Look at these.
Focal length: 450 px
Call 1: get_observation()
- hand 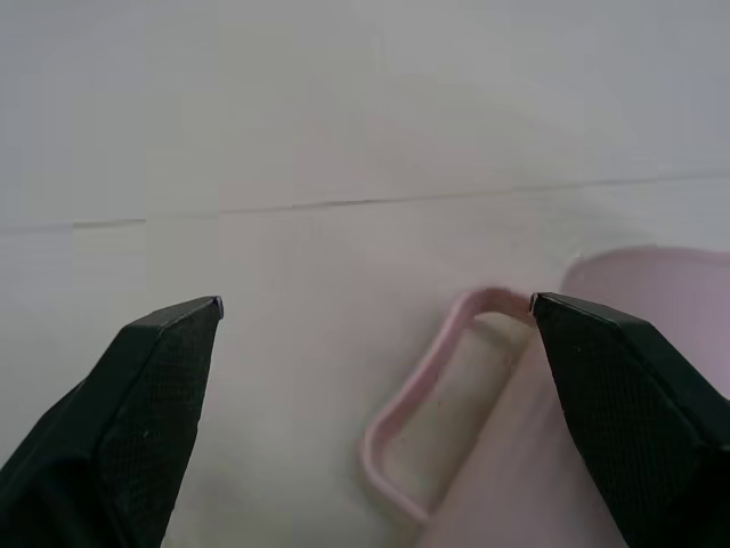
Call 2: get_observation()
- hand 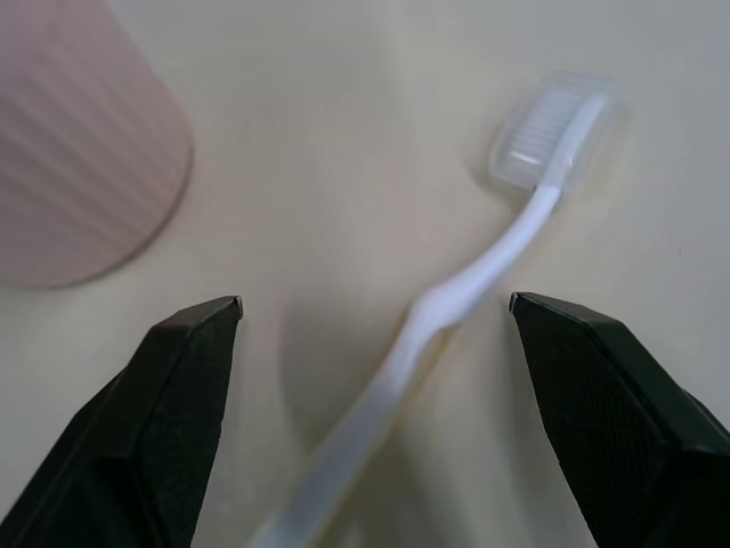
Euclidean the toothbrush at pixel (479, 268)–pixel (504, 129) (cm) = 5
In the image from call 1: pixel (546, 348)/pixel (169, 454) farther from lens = pixel (546, 348)
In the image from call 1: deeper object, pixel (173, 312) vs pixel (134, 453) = pixel (173, 312)
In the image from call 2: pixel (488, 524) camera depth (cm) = 10
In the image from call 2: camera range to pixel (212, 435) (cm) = 8
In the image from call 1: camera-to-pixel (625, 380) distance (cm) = 7
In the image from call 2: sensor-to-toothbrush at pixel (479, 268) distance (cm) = 11
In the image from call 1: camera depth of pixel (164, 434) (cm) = 7
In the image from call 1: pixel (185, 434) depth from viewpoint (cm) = 8
